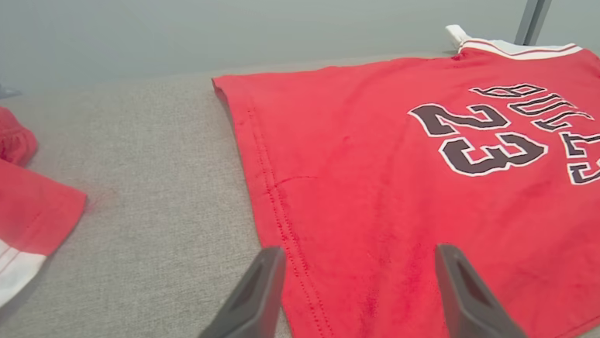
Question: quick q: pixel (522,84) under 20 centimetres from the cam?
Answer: No.

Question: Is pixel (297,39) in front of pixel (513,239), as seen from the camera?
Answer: No.

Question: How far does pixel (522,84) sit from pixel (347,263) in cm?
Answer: 27.6 centimetres.

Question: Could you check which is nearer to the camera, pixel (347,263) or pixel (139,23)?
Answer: Pixel (347,263).

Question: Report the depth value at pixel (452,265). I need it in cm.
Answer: 8.7 centimetres.

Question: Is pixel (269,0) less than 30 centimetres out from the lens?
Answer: No.

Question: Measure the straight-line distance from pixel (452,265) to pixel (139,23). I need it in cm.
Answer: 64.6 centimetres.

